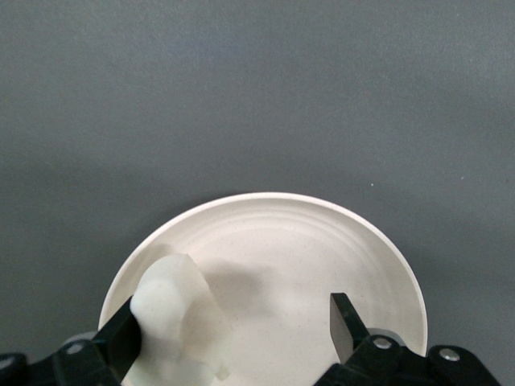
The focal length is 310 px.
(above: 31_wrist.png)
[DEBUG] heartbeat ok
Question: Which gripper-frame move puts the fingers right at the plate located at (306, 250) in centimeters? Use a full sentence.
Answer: The move that takes the tool tip to the plate located at (306, 250), in its own frame, is 3.9 centimeters right, 2.5 centimeters up and 3.4 centimeters forward.

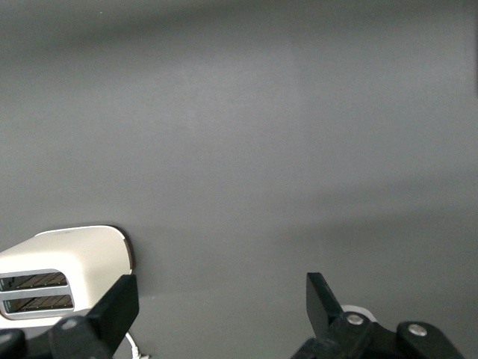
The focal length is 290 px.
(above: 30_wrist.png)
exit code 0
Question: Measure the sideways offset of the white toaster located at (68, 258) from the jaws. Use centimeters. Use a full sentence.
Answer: With respect to the gripper tips, the lateral displacement of the white toaster located at (68, 258) is 27.9 centimeters left.

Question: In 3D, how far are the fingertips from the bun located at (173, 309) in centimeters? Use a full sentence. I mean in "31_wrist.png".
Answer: Measured from the fingertips, the bun located at (173, 309) is 4.3 centimeters away.

